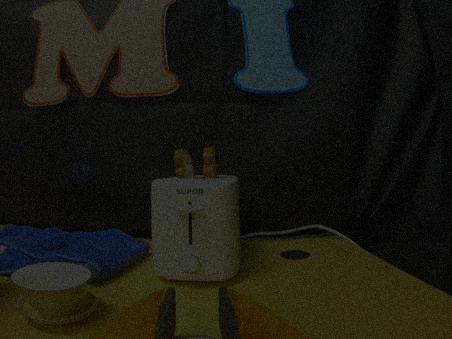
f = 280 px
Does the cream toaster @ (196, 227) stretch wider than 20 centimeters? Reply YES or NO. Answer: NO
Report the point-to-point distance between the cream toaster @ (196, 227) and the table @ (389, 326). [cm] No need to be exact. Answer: Approximately 28 centimeters
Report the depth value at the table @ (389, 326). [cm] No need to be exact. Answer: Approximately 21 centimeters
